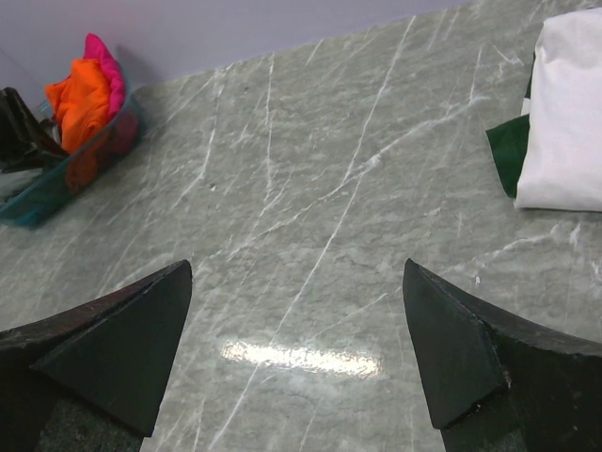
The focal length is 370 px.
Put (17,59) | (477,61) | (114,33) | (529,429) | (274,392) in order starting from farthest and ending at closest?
(17,59) > (114,33) > (477,61) > (274,392) > (529,429)

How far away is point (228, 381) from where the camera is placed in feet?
1.232

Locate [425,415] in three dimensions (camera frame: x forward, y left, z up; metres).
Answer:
(0.297, -0.095, -0.155)

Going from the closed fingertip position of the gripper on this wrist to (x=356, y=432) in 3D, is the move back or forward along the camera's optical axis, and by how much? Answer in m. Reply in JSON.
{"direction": "forward", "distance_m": 0.160}

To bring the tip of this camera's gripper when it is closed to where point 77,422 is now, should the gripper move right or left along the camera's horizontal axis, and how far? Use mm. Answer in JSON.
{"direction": "left", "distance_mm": 44}

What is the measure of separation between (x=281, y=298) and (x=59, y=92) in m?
0.617

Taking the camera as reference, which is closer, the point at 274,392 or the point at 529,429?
the point at 529,429

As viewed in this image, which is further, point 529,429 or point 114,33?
point 114,33

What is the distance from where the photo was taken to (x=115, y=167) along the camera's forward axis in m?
0.660

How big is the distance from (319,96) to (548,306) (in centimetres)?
39.7

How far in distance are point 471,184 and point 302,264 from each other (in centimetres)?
19.8

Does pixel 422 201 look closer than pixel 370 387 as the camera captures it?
No

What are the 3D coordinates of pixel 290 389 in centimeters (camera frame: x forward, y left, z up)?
(34.8, 1.8, -15.6)

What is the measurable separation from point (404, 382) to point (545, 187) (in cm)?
20.5

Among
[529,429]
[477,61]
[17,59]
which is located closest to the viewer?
[529,429]

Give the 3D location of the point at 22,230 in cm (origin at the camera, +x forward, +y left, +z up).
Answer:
(67.3, 52.9, -1.0)

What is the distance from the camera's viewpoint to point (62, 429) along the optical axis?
0.244 feet

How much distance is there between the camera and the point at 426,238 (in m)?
0.372

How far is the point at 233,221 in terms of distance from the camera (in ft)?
1.584

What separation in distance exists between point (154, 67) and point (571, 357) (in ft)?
2.746

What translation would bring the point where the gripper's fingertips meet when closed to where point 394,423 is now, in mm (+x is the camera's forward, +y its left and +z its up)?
(153, -76, -145)

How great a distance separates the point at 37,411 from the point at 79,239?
2.024ft

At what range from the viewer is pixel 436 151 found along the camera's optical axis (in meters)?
0.419

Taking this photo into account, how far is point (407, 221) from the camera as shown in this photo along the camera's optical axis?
0.389m

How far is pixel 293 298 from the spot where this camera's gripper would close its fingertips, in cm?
25.4

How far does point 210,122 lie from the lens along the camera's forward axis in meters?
0.614

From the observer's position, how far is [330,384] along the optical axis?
1.104 ft
